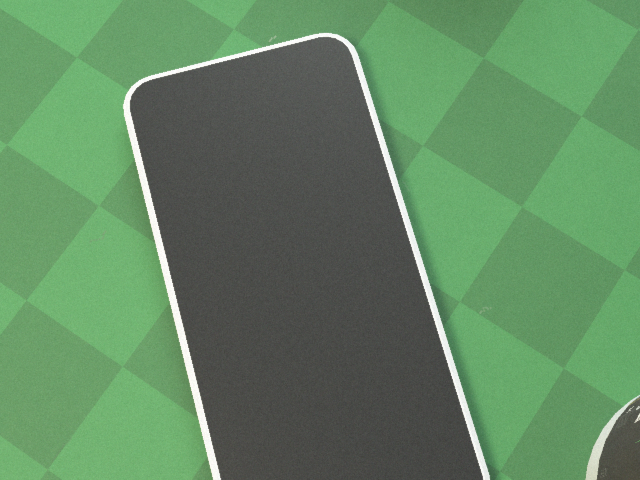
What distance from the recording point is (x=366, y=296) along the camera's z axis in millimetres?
328

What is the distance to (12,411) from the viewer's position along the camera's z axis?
1.074 ft

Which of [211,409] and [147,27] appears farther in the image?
[147,27]

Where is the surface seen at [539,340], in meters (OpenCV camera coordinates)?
(0.063, 0.029, 0.332)

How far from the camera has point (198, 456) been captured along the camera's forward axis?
0.323m

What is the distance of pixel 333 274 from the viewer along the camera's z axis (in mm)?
330

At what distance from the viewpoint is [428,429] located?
1.040 ft

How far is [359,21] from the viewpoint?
362 mm

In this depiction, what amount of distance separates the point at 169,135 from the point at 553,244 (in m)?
0.117

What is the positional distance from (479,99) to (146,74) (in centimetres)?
10.2

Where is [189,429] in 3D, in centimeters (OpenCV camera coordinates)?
(-3.6, 5.3, 32.6)

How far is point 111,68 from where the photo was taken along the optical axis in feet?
1.173

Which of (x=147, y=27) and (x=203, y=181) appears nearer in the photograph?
(x=203, y=181)

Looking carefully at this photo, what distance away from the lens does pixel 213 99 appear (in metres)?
0.345

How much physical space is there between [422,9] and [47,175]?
0.413ft

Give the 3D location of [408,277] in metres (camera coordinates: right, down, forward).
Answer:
(0.025, 0.011, 0.329)

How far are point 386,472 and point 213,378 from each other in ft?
0.176

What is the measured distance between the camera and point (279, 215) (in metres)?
0.335

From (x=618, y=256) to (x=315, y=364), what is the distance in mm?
95

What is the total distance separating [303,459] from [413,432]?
3.1cm
